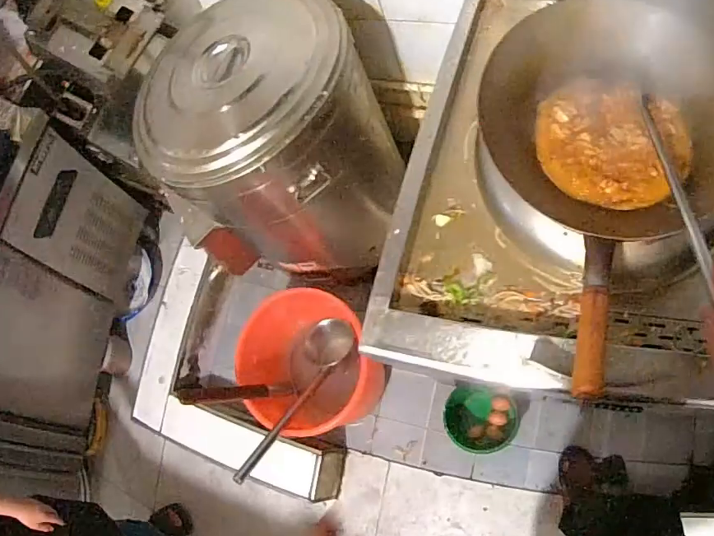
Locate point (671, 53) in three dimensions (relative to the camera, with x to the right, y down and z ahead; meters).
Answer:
(0.423, -0.296, 0.552)

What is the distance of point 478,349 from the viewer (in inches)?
26.11

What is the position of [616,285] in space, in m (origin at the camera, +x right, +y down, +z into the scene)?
(0.346, 0.031, 0.619)

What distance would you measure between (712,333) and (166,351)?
4.884 ft

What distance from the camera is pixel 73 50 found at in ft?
3.762

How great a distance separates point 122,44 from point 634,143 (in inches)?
47.92

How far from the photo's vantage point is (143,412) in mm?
1524

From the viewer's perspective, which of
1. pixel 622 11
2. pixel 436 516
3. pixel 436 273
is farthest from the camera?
pixel 436 516

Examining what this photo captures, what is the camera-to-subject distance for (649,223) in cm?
63.2

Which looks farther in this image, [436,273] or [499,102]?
[436,273]

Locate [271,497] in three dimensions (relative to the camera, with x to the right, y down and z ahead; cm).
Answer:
(-31.9, 72.7, 150.0)

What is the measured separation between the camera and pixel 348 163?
1.142m

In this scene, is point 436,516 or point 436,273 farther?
point 436,516

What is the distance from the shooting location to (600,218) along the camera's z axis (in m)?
0.647

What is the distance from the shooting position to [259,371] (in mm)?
1323

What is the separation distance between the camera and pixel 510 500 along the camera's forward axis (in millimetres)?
1264

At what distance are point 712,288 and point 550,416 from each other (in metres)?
0.902

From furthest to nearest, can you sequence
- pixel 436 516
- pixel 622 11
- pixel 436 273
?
1. pixel 436 516
2. pixel 436 273
3. pixel 622 11

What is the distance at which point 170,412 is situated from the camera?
1470 mm

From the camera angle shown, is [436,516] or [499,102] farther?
[436,516]

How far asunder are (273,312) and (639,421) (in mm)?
1039

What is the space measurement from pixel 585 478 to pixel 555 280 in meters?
0.837

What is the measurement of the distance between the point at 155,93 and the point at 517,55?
32.36 inches
